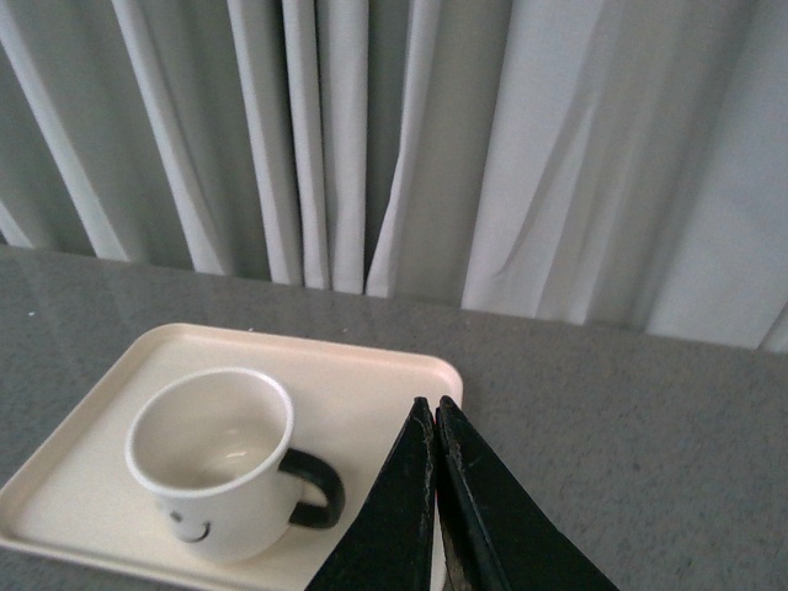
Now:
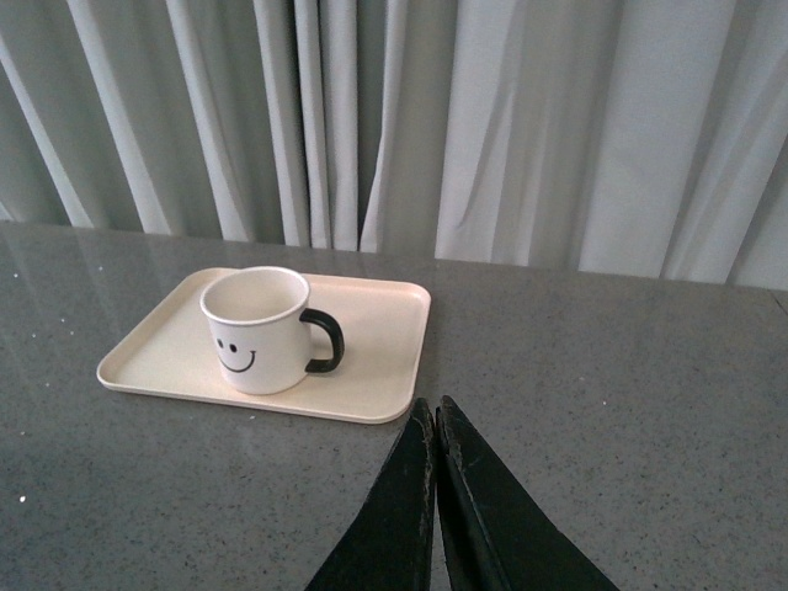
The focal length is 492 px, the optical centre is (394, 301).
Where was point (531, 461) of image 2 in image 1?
out of view
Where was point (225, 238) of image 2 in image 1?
[196, 268]
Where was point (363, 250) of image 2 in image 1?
[371, 294]
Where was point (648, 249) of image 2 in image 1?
[751, 314]
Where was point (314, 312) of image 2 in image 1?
[300, 455]
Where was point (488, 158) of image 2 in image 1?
[547, 191]
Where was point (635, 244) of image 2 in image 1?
[735, 307]
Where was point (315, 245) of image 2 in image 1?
[309, 284]
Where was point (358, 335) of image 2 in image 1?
[365, 442]
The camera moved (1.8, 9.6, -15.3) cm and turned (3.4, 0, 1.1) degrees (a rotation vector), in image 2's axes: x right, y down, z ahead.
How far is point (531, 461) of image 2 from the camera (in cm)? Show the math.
Match in image 1: out of view, so can't triangulate
Estimated depth ≈ 38.8 cm
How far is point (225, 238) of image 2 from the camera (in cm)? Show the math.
Match in image 1: (196, 268)
Lens distortion: small
With the camera's turn undone = (196, 268) rotated by (-3.4, 0, -1.1) degrees = (196, 301)
Parallax in y = 301 - 238 = 63 px
Pixels from centre = 301 - 301 = 0 px
Depth = (focal length * move down - pixels from centre * move ahead) / parallax = (492 * 9.6 - 0 * (-15.3)) / 63 = (4723.2 - 0) / 63 = 4723.2 / 63 = 75.0 cm
